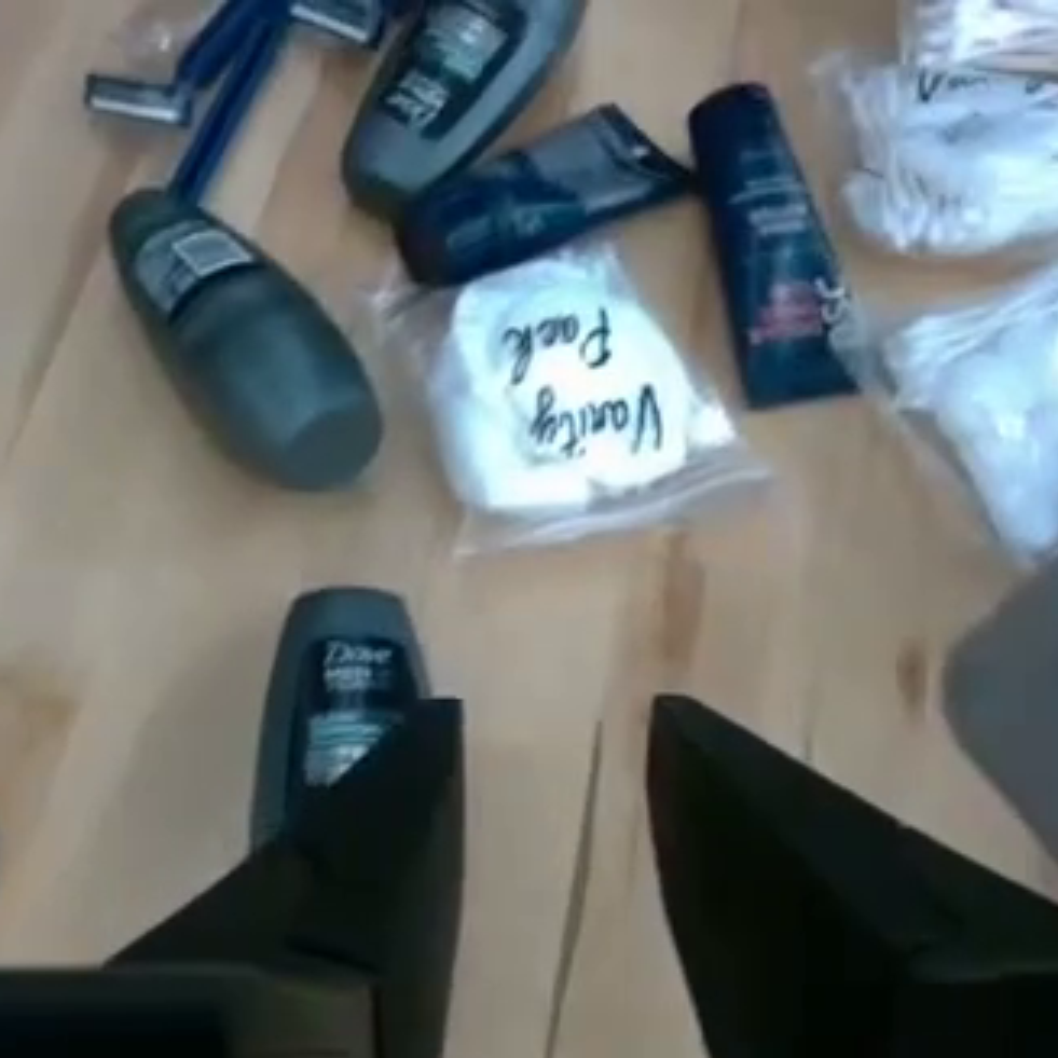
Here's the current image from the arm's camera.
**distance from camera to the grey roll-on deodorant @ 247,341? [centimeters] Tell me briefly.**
From the lens, the grey roll-on deodorant @ 247,341 is about 27.0 cm away.

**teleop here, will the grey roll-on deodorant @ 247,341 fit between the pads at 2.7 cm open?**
no

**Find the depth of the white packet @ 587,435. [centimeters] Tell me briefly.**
Along the camera's viewing axis, the white packet @ 587,435 is 28.6 cm out.

